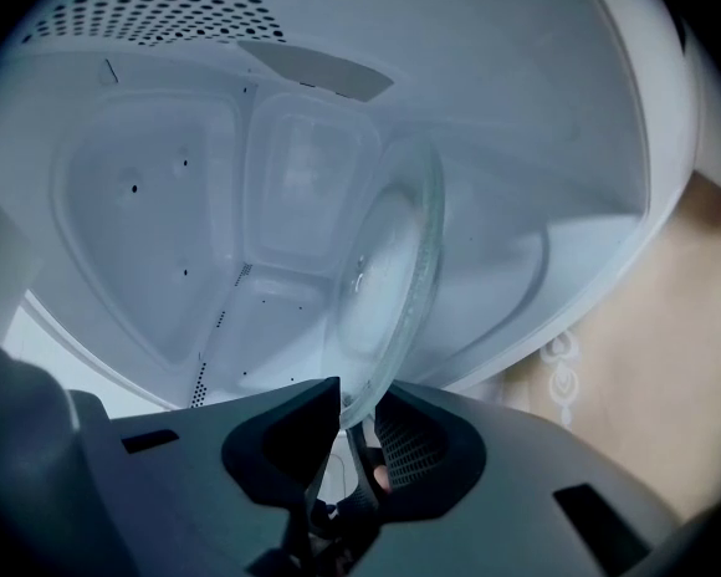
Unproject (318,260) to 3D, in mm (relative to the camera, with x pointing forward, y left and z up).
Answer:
(354, 80, 54)

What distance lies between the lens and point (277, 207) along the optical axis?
0.26 metres

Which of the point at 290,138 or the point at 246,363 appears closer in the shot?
the point at 290,138

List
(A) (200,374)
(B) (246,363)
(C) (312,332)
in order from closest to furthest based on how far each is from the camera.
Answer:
(A) (200,374) → (B) (246,363) → (C) (312,332)

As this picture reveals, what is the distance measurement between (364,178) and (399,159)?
3.43 inches

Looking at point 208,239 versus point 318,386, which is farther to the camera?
point 208,239

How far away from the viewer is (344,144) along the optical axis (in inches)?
8.22

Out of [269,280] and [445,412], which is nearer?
[445,412]

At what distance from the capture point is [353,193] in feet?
0.86

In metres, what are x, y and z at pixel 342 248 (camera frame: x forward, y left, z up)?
(0.325, 0.031, 0.071)

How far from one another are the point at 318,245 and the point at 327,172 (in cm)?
13.1

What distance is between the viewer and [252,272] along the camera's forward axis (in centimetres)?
31.4

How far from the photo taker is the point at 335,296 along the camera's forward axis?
0.31 meters

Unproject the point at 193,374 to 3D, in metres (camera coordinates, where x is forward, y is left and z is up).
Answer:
(0.159, 0.190, -0.099)

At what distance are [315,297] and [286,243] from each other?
112 millimetres

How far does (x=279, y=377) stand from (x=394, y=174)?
0.29 m

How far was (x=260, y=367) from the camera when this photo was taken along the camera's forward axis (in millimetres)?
231

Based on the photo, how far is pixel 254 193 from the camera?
237mm

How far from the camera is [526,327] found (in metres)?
0.05

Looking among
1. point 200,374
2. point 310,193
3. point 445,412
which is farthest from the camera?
point 310,193

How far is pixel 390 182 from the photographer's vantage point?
182 mm

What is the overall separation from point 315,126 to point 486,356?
27.7cm

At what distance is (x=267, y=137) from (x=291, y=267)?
0.736 ft
